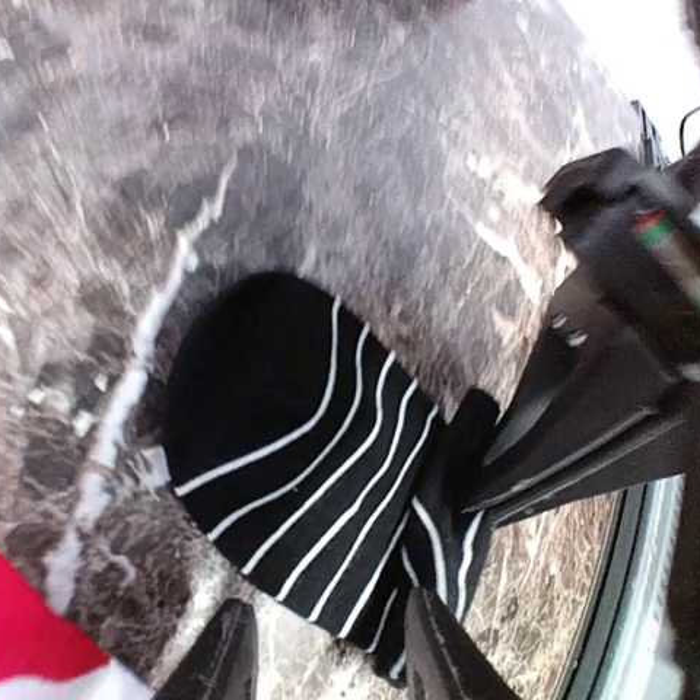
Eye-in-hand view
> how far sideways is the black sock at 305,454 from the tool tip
0.6 centimeters left
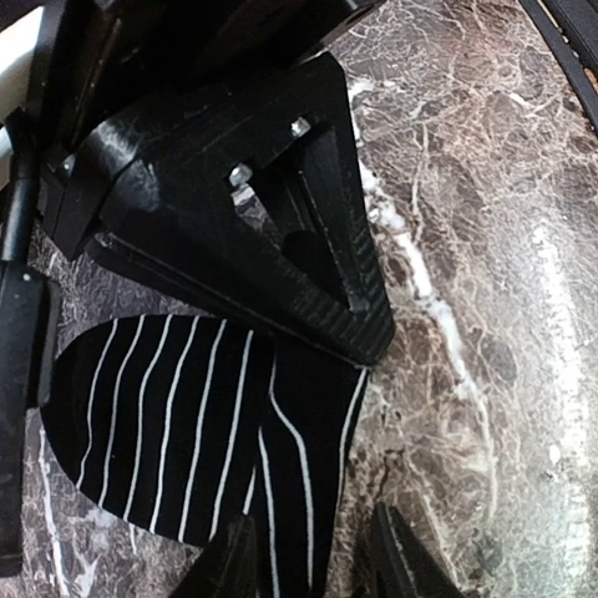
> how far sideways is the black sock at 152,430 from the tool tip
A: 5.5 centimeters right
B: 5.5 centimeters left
B
